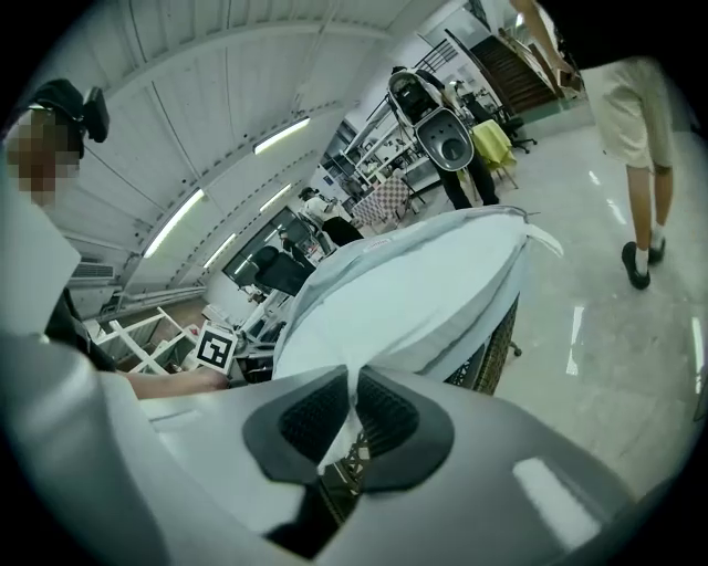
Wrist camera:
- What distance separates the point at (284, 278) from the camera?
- 1.45 m
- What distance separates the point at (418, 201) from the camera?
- 2.77 m
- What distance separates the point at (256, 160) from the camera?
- 2.65 m
